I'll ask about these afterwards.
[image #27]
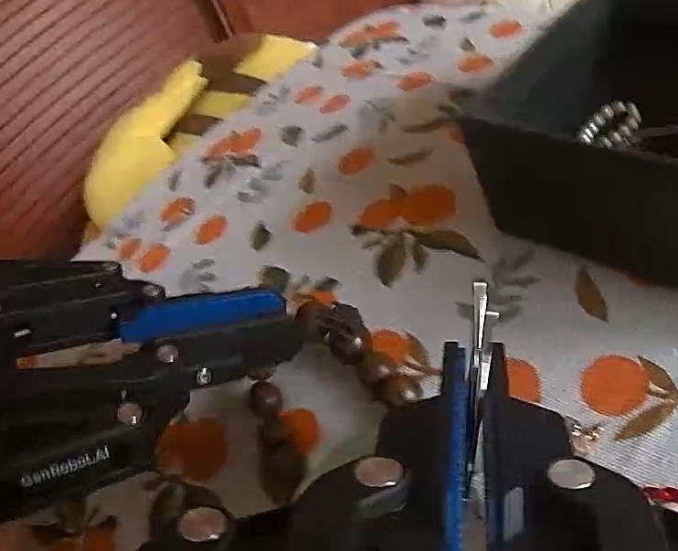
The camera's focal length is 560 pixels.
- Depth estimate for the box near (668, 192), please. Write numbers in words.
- thirteen centimetres
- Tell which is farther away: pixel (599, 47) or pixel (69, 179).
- pixel (69, 179)
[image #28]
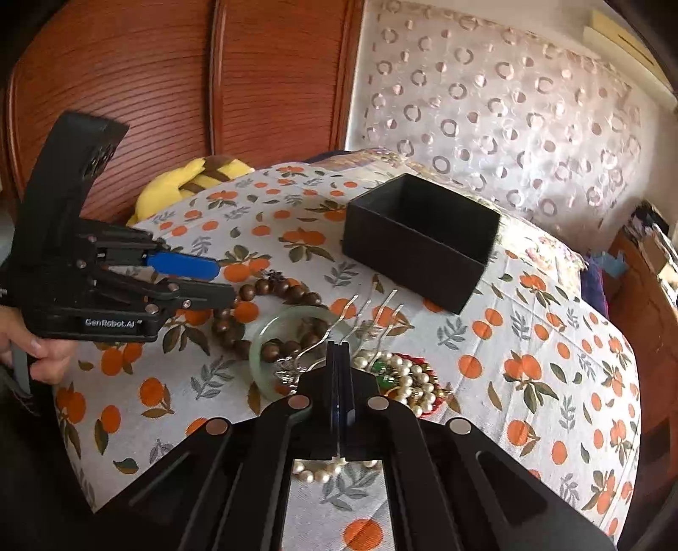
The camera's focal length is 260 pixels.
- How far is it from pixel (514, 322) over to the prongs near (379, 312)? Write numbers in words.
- fourteen centimetres
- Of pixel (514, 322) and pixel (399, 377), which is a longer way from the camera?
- pixel (514, 322)
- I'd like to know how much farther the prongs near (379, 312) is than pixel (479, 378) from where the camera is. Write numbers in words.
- four centimetres
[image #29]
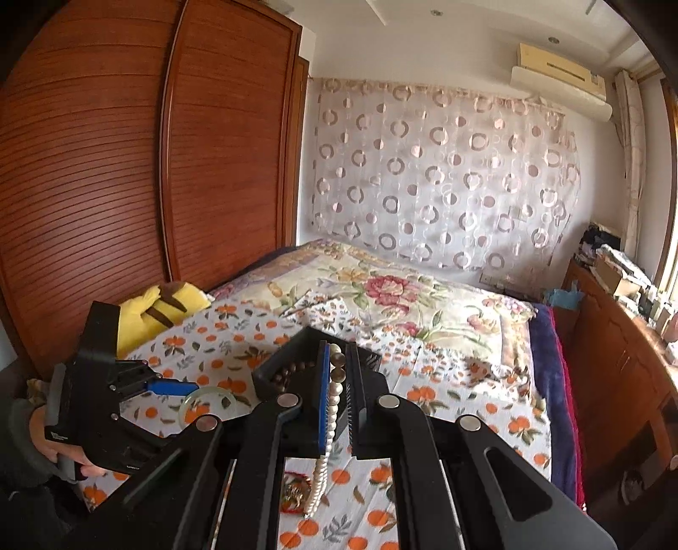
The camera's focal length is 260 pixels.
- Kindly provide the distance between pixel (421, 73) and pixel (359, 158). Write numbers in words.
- ninety-five centimetres
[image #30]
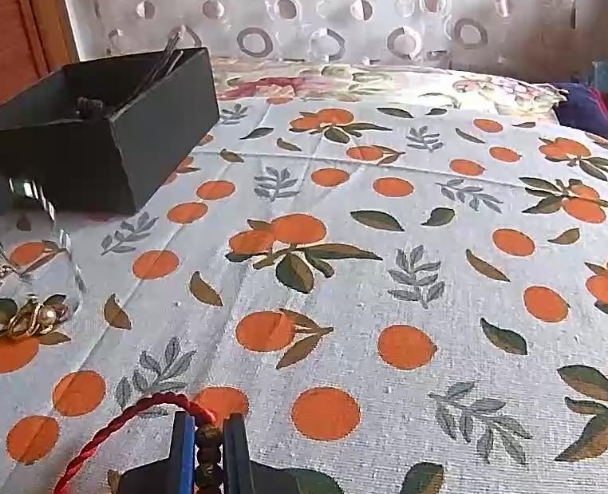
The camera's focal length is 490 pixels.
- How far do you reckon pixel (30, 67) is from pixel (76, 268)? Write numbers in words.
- one hundred thirty-two centimetres
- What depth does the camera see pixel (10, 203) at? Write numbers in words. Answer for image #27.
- seventy-six centimetres
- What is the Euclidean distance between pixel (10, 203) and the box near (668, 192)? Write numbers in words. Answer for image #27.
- eighty-seven centimetres
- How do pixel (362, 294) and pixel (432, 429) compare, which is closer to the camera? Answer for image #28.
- pixel (432, 429)
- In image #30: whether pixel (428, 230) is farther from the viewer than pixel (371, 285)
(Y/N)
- Y
